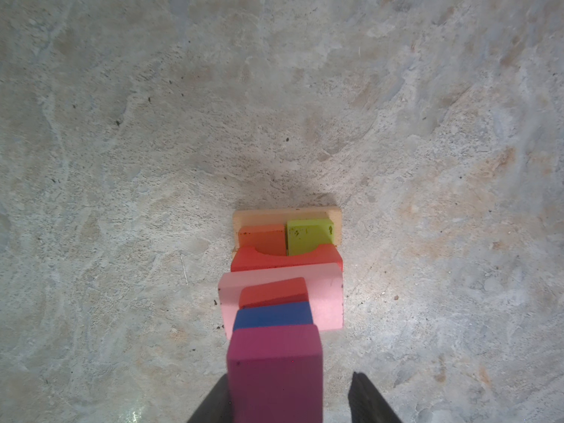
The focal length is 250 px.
- the pink block at pixel (273, 355) z-depth: 77mm
- sideways and up-down gripper shift to the pink block at pixel (273, 355): left 6mm and up 24mm
